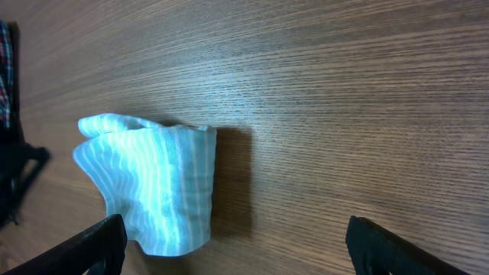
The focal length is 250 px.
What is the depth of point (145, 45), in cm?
25.4
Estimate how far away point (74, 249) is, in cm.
6.6
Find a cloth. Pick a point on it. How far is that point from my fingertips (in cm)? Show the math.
Where the fingertips would meet: at (241, 227), depth ≈ 9.5 cm
Cloth: at (145, 160), depth ≈ 18.1 cm
Forward = object depth - fingertip depth = 18.1 - 9.5 = 8.6 cm
Right of the fingertips ≈ -7.0 cm
Down from the fingertips ≈ -1.8 cm
Total distance = √(forward² + right² + down²) = √(8.6² + (-7.0)² + (-1.8)²) = 11.2 cm
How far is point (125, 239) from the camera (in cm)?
9.5
